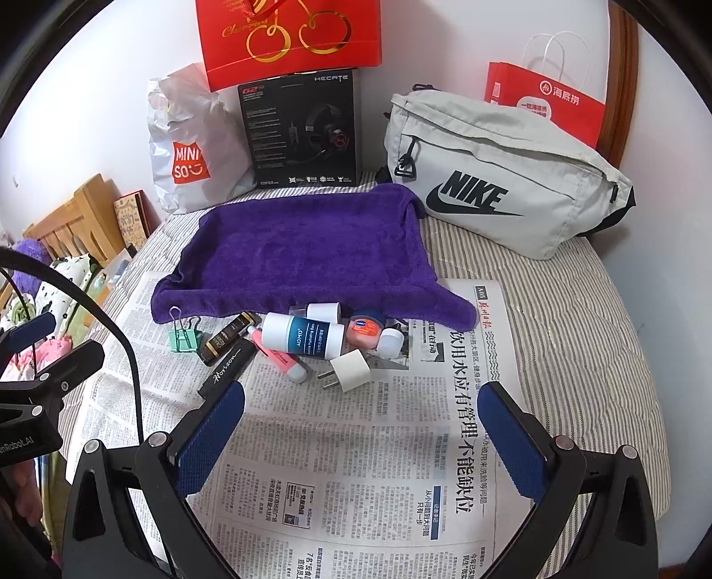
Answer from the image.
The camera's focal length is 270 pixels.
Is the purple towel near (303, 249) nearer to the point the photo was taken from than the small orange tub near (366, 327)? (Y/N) N
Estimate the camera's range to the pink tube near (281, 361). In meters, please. 0.253m
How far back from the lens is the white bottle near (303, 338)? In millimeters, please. 240mm
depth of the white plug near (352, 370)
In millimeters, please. 233mm
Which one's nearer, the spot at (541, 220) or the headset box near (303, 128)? The spot at (541, 220)
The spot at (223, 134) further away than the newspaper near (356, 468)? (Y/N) Y
